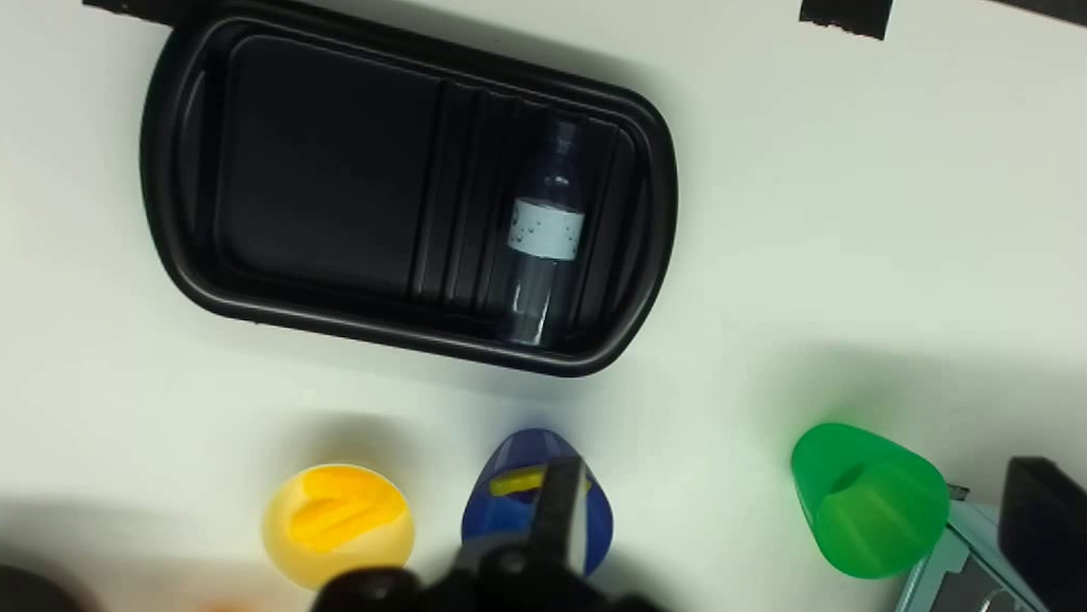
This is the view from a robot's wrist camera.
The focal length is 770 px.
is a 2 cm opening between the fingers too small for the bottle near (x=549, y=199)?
yep

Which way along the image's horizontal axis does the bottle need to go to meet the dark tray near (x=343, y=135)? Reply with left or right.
left

